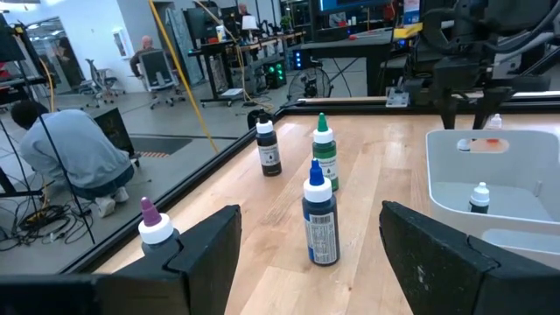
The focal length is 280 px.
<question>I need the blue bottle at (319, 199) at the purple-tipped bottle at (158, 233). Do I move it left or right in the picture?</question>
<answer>Left</answer>
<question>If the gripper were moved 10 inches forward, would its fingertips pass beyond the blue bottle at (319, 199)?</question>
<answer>Yes</answer>
